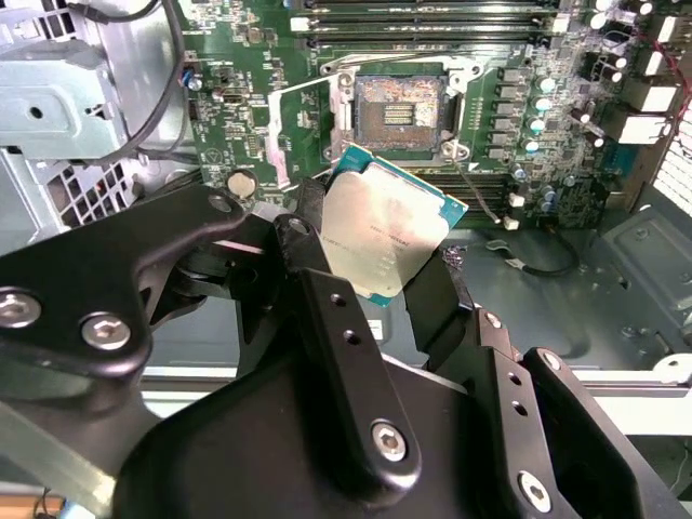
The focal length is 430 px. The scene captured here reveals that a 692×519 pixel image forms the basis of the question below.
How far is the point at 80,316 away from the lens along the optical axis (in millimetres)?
61

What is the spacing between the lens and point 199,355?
0.229 meters

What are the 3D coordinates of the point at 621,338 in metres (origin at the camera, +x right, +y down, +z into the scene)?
(0.159, 0.047, 0.244)

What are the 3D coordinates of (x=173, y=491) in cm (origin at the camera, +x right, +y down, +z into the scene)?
(-2.0, 2.8, 5.0)

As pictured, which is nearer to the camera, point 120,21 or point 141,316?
point 141,316

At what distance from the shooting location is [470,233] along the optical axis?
33.9 cm

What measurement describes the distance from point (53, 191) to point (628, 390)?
0.337 m

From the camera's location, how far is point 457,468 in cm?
7.3

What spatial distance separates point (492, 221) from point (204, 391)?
238 mm

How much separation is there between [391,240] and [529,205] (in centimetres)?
22.1

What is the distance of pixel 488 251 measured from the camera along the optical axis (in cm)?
32.5

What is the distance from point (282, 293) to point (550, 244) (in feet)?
0.928

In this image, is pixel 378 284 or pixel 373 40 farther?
pixel 373 40

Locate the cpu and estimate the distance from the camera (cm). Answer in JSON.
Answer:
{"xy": [385, 227], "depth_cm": 14.3}

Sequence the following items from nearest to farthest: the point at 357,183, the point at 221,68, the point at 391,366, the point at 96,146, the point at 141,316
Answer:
the point at 141,316 < the point at 391,366 < the point at 357,183 < the point at 96,146 < the point at 221,68

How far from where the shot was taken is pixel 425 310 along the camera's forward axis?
143mm

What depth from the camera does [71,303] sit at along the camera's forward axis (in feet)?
0.204

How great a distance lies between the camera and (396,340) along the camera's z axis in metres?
0.247
